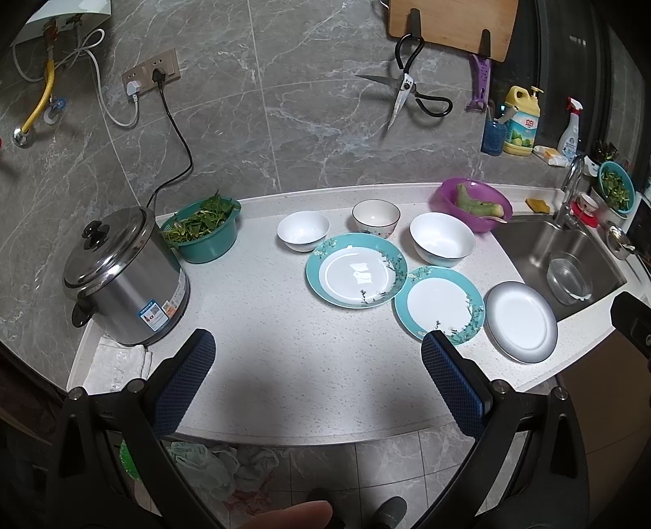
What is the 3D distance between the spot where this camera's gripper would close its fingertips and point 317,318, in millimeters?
426

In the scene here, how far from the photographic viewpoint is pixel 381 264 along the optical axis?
633 mm

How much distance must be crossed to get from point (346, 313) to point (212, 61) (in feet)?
2.33

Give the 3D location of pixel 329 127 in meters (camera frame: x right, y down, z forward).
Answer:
(0.016, -0.367, 0.609)

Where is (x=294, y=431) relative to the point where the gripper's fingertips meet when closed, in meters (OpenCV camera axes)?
(-0.052, 0.271, 0.251)

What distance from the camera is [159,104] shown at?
0.48 m

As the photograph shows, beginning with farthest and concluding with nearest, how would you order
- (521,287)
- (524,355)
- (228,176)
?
(228,176), (521,287), (524,355)

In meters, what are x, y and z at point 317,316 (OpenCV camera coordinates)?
(-0.012, 0.119, 0.550)

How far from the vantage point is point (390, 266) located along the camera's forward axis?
2.024 ft

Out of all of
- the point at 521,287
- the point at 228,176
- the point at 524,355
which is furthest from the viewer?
the point at 228,176

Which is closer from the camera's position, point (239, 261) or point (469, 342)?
point (469, 342)

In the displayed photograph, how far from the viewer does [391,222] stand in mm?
691

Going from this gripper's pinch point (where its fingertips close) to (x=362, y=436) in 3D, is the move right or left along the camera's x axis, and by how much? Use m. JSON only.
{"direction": "right", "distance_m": 0.069}

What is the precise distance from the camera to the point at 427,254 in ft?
1.91

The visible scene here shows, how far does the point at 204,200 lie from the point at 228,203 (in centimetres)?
10.3

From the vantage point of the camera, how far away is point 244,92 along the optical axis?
0.51 metres

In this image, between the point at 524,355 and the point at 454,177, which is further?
the point at 454,177

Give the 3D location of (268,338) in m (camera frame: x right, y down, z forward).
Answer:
(-0.120, 0.164, 0.520)

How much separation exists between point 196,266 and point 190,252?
0.08 m

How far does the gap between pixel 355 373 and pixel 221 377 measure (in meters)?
0.28

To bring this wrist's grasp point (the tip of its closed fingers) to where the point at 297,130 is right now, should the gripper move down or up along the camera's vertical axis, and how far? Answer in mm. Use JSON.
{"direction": "up", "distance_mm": 392}

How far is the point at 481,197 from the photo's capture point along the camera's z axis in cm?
73.2

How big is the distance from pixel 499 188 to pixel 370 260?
2.150 feet

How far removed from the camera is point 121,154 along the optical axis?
22.11 inches

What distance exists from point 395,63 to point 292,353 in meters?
0.75

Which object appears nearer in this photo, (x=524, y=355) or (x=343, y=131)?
(x=524, y=355)

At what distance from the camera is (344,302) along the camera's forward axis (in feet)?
1.84
